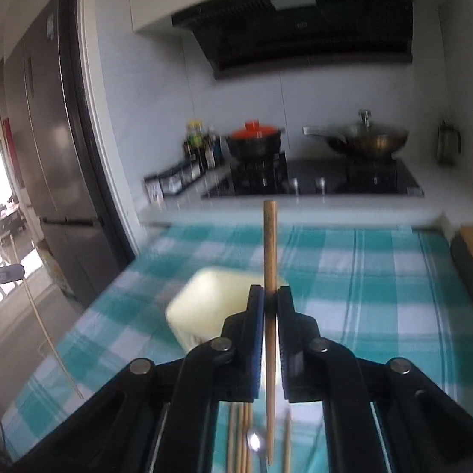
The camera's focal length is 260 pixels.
Is it false that the wok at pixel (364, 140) sits left of the photo's centre?
(1) yes (2) no
Answer: (1)
With x growing to the right, is centre_x minus the wok's x less than zero?
(1) yes (2) no
Answer: (1)
